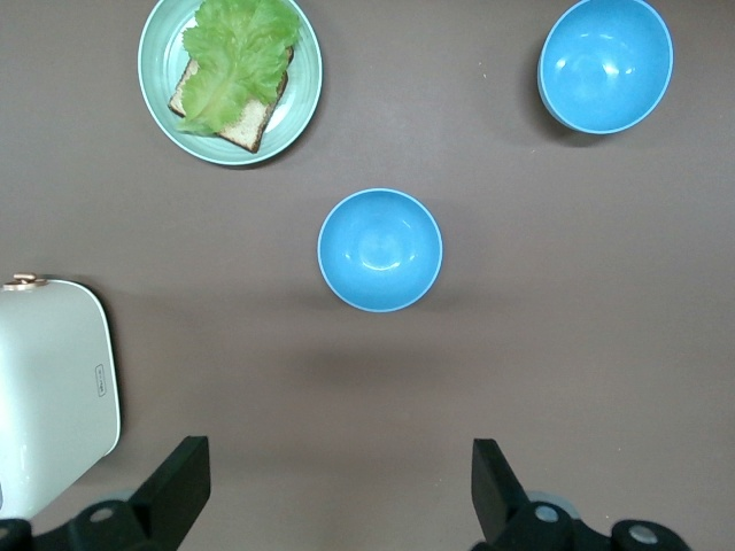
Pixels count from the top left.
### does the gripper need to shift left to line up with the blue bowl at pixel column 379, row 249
no

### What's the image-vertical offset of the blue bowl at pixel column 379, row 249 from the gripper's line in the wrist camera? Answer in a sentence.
For the arm to point straight at the blue bowl at pixel column 379, row 249, its up/down shift in the gripper's own frame is 0.066 m up.

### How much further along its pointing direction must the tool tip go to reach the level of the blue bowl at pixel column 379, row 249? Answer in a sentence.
In the gripper's forward direction, the gap from the tips to the blue bowl at pixel column 379, row 249 measures 0.374 m.

